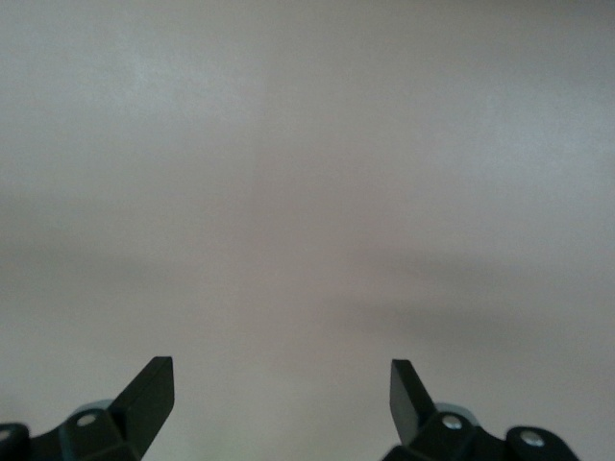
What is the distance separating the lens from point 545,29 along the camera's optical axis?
469mm

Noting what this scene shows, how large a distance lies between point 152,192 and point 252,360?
0.29 m

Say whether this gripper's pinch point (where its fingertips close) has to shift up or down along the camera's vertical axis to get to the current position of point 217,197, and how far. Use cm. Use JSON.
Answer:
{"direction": "up", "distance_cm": 10.8}

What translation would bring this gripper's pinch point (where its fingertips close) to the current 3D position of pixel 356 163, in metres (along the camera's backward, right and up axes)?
(-0.341, 0.073, 0.152)

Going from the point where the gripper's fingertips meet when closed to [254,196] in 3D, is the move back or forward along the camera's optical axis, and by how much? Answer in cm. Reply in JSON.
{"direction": "forward", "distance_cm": 35.1}

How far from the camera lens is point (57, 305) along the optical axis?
21.61 inches

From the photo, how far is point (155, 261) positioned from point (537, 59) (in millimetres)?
585

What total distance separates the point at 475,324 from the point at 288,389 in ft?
0.97

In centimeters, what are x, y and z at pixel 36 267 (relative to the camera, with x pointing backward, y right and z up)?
(-53.8, -39.9, -5.2)

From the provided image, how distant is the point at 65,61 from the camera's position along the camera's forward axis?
1.587 feet

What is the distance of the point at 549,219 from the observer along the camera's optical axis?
1.689 ft

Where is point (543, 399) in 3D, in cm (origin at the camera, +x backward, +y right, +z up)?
(-56.6, 35.9, -25.7)

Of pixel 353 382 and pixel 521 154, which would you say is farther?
pixel 353 382

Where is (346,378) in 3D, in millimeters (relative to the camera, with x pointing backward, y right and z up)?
(-565, 55, -224)

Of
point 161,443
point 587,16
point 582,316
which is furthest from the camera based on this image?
point 161,443

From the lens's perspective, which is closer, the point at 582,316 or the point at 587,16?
the point at 587,16

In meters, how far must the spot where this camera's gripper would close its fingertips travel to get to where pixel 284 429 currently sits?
0.49

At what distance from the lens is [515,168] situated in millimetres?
503

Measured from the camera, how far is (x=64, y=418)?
58.5cm

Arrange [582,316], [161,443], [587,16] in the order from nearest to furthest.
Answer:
[587,16], [582,316], [161,443]

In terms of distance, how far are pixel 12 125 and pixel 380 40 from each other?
1.653ft

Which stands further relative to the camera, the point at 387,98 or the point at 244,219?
the point at 244,219

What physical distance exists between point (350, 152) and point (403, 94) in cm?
10.1

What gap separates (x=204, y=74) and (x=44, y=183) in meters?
0.27

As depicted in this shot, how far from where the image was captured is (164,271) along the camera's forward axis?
21.13 inches

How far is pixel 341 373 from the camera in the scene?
0.56m

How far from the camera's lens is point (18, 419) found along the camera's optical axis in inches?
23.08
